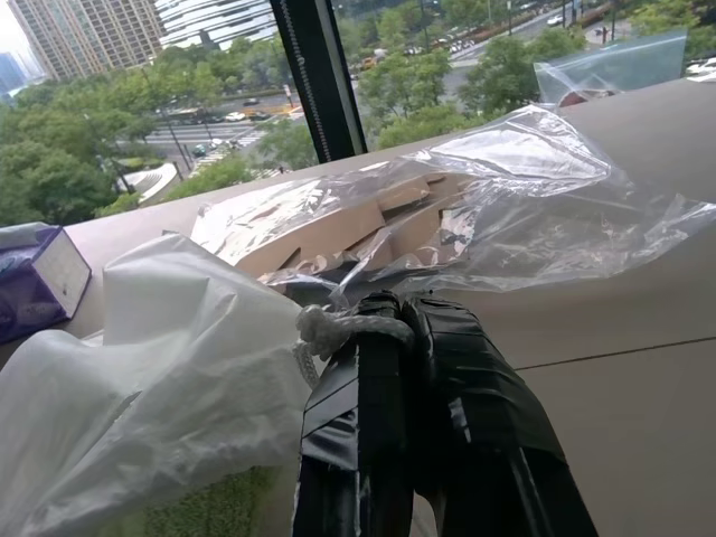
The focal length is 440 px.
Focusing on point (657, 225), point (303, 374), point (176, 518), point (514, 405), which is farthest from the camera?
point (657, 225)

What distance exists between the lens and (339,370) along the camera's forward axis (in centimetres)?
7.0

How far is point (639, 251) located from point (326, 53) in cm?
65.3

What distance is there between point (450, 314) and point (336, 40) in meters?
0.827

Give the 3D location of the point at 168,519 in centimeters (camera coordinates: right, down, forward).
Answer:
(-5.6, 7.5, 13.3)

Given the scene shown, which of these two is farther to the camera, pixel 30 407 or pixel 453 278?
pixel 453 278

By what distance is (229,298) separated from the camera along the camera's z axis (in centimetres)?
13.2

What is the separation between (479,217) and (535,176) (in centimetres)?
4.3

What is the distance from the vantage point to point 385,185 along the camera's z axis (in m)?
0.303

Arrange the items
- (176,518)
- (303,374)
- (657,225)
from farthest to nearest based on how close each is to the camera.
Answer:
(657,225) → (176,518) → (303,374)

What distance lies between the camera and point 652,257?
207 mm

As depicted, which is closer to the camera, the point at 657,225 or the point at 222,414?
the point at 222,414

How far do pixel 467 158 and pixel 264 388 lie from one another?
23.5 cm

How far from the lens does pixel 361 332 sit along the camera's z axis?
0.075 metres

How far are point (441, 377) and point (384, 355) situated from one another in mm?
10

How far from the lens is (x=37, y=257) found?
0.351 m

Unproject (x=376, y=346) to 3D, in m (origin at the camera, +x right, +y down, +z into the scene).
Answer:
(0.004, 0.012, 0.072)

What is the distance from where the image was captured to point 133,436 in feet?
0.345

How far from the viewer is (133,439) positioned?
0.345 ft

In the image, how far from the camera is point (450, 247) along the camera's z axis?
25.6 centimetres

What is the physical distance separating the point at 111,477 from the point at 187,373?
0.093 feet

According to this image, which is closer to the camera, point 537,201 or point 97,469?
point 97,469

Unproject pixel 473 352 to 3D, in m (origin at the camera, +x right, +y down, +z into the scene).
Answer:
(0.019, 0.013, 0.069)
